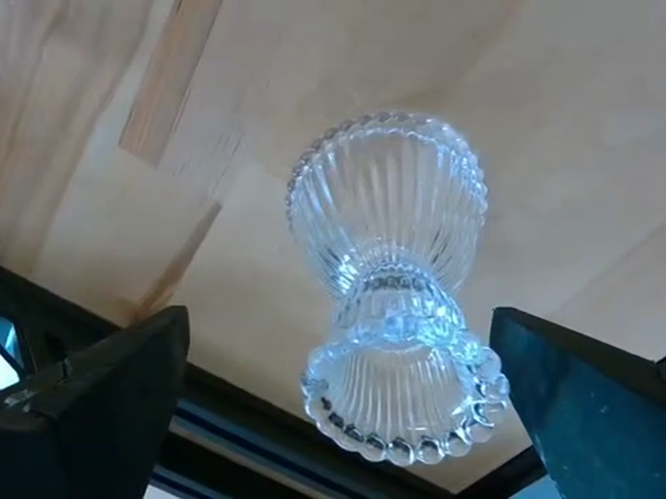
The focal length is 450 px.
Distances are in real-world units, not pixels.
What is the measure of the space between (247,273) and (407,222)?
8.2cm

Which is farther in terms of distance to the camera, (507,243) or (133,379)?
(507,243)

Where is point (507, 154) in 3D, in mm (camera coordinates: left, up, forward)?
(-57, 32, 154)

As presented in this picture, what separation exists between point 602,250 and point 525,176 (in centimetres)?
4.3

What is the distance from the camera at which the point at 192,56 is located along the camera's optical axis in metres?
0.142

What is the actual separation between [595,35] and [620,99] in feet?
0.071

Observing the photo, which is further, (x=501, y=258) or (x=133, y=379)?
(x=501, y=258)

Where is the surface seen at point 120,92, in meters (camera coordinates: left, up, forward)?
(0.073, 0.054, 0.148)

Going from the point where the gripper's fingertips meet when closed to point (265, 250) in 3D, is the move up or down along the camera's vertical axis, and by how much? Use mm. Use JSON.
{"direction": "up", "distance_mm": 20}

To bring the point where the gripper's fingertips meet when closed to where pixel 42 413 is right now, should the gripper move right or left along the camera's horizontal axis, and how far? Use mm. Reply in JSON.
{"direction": "left", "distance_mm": 40}

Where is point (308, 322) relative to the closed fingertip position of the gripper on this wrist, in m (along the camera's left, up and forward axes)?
(0.012, -0.011, 0.083)

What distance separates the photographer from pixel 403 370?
0.090 m

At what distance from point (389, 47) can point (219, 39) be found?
53 mm

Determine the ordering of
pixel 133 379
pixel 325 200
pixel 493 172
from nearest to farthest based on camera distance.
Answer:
pixel 133 379 → pixel 325 200 → pixel 493 172

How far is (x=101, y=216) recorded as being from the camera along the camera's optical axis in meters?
0.172

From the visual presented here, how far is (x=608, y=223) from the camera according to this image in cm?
16.5

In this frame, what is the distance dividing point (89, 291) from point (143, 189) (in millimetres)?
60

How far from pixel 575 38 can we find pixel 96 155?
0.530 feet

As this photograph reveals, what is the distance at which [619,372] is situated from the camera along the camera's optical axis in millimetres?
74

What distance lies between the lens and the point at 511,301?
0.183 m

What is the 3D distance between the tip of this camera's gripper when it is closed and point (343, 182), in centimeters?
4.6

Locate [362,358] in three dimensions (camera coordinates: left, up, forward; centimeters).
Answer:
(-0.6, -2.2, 8.9)

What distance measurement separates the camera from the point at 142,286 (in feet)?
0.616

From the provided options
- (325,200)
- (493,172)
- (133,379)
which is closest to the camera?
(133,379)

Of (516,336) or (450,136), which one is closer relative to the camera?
(516,336)

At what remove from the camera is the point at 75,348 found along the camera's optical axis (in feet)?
0.592

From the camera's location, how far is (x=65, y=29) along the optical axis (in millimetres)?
138
